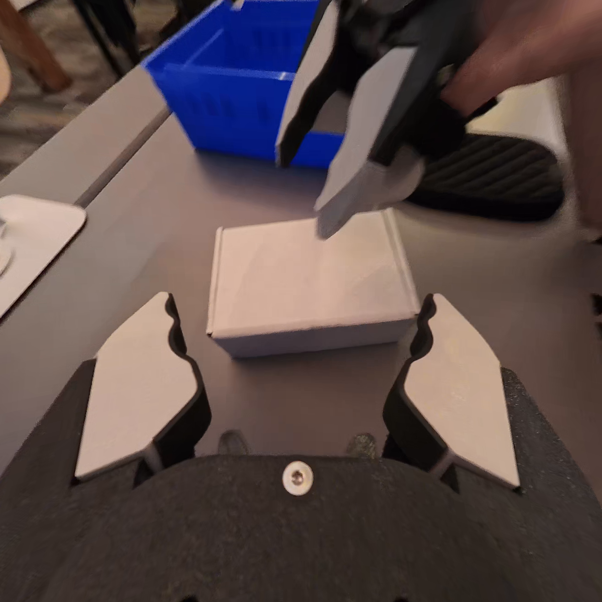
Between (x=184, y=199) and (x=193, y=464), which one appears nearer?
(x=193, y=464)

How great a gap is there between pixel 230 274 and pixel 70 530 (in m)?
0.173

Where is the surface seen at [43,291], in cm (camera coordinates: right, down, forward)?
(-28.5, -1.1, 27.9)

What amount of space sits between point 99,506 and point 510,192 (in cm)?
37.4

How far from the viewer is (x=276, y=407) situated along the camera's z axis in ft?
0.682

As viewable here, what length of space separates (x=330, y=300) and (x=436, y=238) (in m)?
0.164

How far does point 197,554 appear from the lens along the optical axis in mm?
40

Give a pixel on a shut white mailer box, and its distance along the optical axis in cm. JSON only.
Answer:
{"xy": [309, 283], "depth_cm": 19.6}

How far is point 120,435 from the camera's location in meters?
0.060

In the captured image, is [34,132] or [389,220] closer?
[389,220]

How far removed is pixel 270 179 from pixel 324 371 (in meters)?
0.259

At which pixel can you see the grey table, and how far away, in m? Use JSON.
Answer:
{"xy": [137, 260], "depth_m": 0.290}

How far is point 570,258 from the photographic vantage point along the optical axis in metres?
0.249

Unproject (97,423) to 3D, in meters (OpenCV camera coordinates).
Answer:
(-0.050, 0.030, 0.062)

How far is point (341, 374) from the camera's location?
21.6cm

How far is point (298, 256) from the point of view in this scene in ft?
0.684

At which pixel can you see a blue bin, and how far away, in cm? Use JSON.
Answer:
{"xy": [228, 97], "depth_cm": 28.2}

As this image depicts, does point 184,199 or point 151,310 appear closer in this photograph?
point 151,310

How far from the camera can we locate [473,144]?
0.306 m

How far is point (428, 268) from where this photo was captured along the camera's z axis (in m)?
0.257
